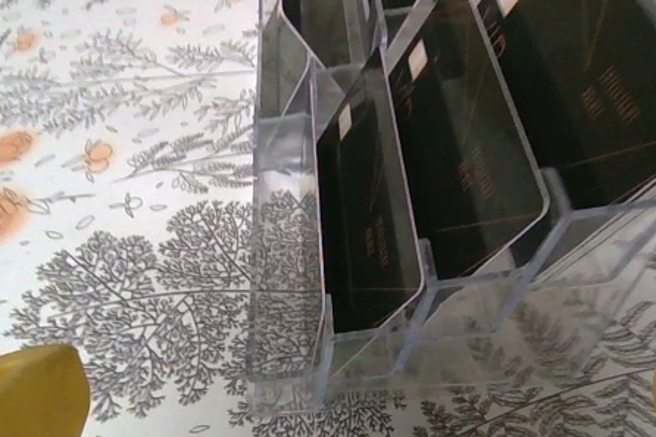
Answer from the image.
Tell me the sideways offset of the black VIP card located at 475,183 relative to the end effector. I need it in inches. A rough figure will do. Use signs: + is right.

+1

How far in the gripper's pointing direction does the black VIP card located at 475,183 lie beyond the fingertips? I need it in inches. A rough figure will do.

2

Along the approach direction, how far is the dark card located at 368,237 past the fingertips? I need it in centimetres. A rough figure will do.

6

